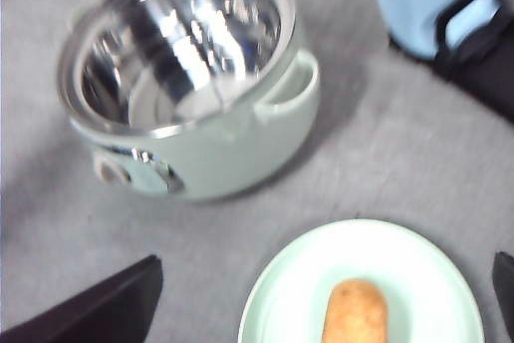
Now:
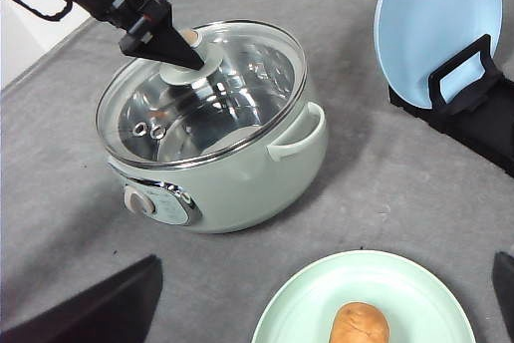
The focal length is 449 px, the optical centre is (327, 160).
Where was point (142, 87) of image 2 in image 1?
[104, 34]
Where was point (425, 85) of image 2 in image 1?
[430, 28]
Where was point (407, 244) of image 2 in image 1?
[407, 211]
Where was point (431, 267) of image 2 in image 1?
[433, 237]
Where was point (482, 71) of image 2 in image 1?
[493, 12]
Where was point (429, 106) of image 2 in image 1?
[433, 52]
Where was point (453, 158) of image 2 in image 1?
[459, 112]
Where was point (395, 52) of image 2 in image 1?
out of view
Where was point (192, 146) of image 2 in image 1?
[167, 101]
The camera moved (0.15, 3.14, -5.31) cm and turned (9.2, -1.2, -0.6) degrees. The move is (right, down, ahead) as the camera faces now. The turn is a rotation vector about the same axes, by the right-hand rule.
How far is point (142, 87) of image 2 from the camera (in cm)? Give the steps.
In image 1: (104, 34)
Lens distortion: small
Without the rotation = (104, 34) rotated by (-9.2, 1.2, 0.6) degrees = (123, 108)
Parallax in y = 108 - 87 = 21 px
Pixels from centre = 108 - 160 = -52 px
Depth = (focal length * move down - pixels from centre * move ahead) / parallax = (449 * 3.14 - (-52) * (-5.31)) / 21 = (1409.86 - 276.12) / 21 = 1133.74 / 21 = 54.0 cm
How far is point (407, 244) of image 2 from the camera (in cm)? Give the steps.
In image 1: (407, 211)
Lens distortion: small
Without the rotation = (407, 211) rotated by (-9.2, 1.2, 0.6) degrees = (419, 287)
Parallax in y = 287 - 244 = 43 px
Pixels from centre = 287 - 160 = 127 px
Depth = (focal length * move down - pixels from centre * move ahead) / parallax = (449 * 3.14 - 127 * (-5.31)) / 43 = (1409.86 - (-674.37)) / 43 = 2084.23 / 43 = 48.5 cm
